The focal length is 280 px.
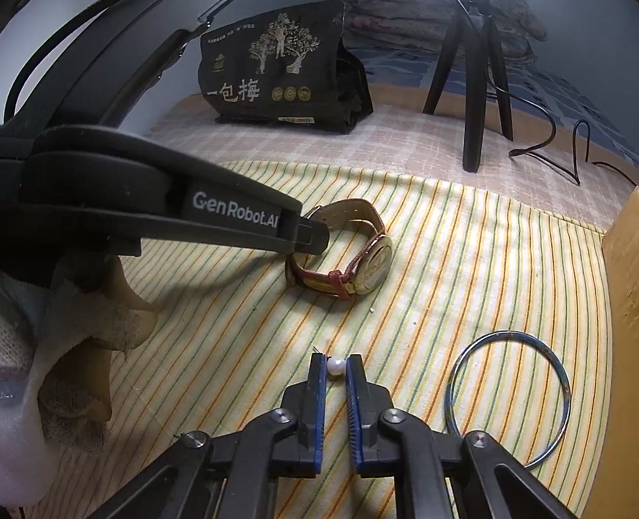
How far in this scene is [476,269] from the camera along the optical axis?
14.2 centimetres

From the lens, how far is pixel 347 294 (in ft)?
0.46

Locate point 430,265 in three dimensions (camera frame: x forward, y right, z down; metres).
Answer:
(0.149, 0.062, 0.002)

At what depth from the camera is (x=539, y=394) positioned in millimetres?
91

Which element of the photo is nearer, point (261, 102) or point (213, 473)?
point (213, 473)

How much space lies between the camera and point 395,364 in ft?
0.39

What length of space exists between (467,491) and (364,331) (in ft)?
0.30

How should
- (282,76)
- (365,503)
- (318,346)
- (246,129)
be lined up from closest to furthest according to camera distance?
(365,503)
(318,346)
(282,76)
(246,129)

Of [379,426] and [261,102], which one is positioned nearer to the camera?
[379,426]

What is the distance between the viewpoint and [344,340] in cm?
13.0

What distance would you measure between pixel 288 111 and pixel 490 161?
214mm

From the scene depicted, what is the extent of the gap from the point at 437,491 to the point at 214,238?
78 mm

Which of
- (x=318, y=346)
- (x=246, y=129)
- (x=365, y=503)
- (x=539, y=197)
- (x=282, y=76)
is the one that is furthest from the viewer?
(x=246, y=129)

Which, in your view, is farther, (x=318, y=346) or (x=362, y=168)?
(x=362, y=168)

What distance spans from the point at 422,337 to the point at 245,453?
9.6 centimetres

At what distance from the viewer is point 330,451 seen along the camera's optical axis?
0.10m

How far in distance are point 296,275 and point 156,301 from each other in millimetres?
102

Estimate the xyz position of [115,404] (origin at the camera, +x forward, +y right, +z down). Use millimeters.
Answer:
(122, -128, 85)

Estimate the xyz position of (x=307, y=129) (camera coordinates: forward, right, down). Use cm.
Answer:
(29.0, -1.4, -14.6)

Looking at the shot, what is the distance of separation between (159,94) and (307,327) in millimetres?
582

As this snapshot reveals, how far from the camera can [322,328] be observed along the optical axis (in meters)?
0.14

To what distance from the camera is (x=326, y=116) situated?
0.27 meters

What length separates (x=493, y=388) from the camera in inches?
3.92
